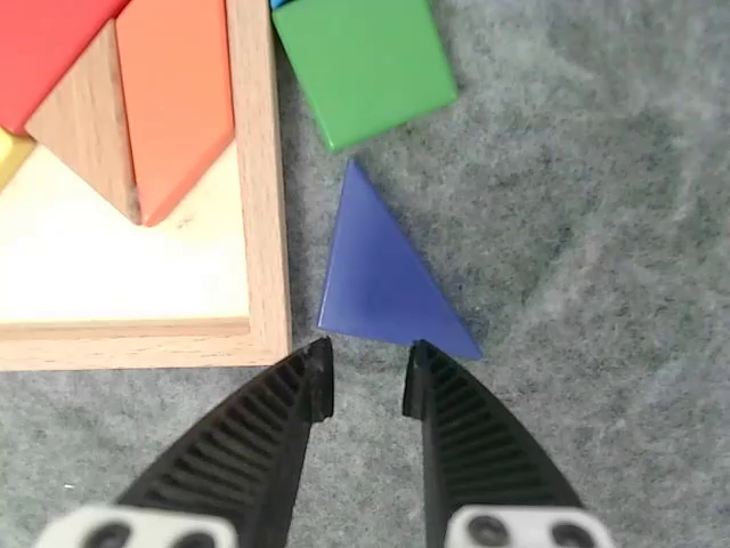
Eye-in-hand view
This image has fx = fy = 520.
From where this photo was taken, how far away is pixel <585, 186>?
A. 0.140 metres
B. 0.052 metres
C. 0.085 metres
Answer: A
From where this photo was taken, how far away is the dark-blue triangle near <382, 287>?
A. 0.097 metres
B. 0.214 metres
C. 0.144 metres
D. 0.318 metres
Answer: C
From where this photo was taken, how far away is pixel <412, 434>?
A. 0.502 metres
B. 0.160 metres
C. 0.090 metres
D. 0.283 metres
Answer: B
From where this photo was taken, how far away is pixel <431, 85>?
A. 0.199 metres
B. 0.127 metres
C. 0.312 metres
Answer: B
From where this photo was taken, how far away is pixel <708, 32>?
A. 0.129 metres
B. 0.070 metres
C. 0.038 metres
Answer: A
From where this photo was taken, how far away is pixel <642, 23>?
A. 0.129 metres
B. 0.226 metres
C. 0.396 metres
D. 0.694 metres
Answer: A
